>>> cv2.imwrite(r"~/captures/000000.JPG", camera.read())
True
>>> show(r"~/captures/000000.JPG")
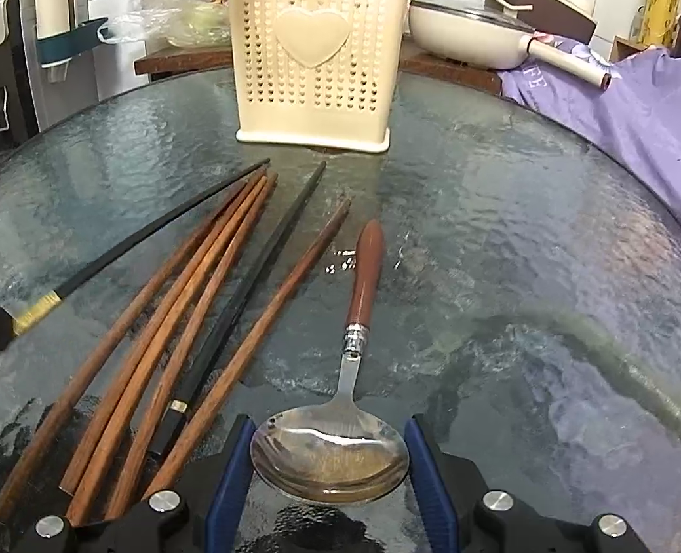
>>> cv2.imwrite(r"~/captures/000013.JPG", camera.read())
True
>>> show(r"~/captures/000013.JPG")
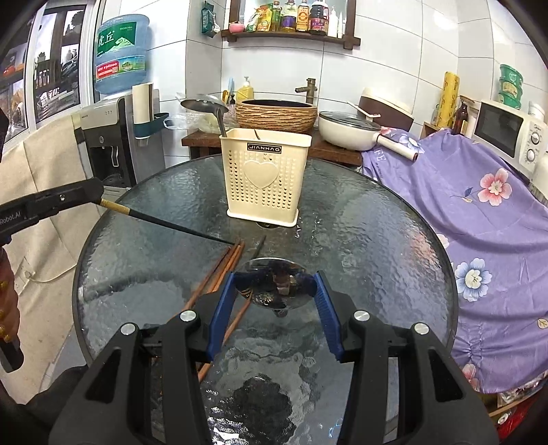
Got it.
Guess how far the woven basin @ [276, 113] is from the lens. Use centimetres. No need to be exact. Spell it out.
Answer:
seventy-seven centimetres
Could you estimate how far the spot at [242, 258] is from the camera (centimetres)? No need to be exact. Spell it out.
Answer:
thirty-two centimetres
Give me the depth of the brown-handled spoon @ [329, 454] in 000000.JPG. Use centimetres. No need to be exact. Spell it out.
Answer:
eleven centimetres
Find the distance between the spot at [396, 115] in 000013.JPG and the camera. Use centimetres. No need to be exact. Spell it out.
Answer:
eighty-one centimetres
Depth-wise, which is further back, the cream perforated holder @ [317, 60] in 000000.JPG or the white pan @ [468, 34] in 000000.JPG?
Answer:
the white pan
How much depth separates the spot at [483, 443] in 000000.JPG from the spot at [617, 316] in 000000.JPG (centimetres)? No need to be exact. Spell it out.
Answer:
six centimetres
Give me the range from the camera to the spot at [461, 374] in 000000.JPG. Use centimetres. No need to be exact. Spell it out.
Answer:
seventeen centimetres
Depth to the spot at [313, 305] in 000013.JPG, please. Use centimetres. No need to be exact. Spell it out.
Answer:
twenty-six centimetres
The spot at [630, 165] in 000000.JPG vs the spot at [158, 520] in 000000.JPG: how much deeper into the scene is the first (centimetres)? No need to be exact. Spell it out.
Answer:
fifty-one centimetres
